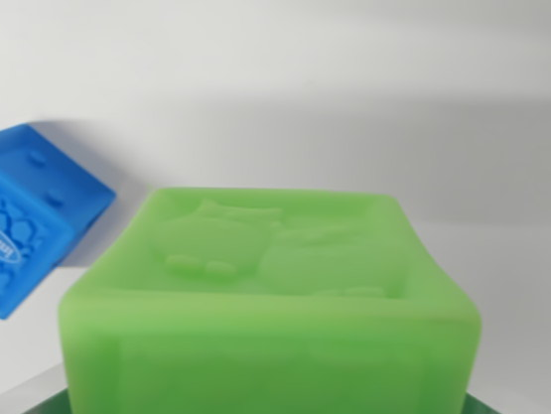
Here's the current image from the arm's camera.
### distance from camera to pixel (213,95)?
9.2 inches.

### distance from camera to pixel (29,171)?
8.3 inches.

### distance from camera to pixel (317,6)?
8.7 inches.

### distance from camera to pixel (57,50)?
9.0 inches.

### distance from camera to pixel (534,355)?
10.7 inches.

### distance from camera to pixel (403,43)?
8.9 inches.

